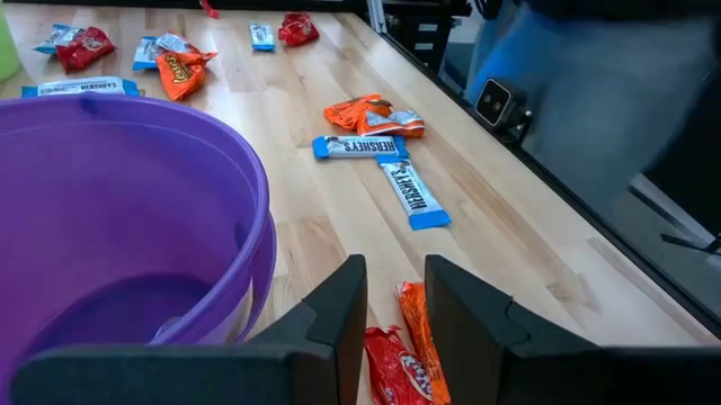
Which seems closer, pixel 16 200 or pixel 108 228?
pixel 16 200

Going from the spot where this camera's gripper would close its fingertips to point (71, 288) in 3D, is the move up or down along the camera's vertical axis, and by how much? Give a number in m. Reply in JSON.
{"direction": "down", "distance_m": 0.028}

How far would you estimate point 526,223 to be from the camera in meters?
0.322

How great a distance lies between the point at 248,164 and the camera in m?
0.149

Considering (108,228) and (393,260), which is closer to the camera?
(108,228)

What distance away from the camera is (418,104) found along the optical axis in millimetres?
460

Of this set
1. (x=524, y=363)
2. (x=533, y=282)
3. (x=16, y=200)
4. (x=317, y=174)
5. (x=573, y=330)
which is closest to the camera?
(x=524, y=363)

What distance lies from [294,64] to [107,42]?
224 mm

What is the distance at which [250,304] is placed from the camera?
0.124 metres

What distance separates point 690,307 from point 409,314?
22.8cm

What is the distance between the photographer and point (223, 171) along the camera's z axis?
169 mm

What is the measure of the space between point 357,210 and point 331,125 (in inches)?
5.18

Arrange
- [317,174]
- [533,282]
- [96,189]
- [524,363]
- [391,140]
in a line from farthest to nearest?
[391,140] > [317,174] > [533,282] > [96,189] > [524,363]

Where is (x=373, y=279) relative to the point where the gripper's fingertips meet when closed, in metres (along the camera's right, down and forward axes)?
(-0.003, 0.032, 0.146)

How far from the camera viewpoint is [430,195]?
1.068ft

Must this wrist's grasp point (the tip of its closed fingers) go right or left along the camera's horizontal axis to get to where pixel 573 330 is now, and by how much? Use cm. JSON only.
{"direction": "right", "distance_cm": 13.4}

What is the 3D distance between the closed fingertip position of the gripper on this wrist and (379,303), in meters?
0.140

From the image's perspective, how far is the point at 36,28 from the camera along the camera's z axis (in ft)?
1.503

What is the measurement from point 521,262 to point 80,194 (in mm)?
293

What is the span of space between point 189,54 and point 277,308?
34.5 centimetres

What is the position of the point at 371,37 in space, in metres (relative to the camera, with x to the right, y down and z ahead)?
(0.013, -0.287, 0.620)

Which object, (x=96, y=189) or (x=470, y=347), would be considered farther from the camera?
(x=96, y=189)

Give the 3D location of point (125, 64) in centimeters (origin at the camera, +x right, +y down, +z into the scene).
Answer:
(-28.2, -16.7, 42.7)

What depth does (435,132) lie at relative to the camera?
0.415 meters

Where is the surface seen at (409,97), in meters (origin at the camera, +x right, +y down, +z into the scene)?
(0.059, -0.141, 0.472)

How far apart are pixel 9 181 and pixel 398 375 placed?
8.20 inches

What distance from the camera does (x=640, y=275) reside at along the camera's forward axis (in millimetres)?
296
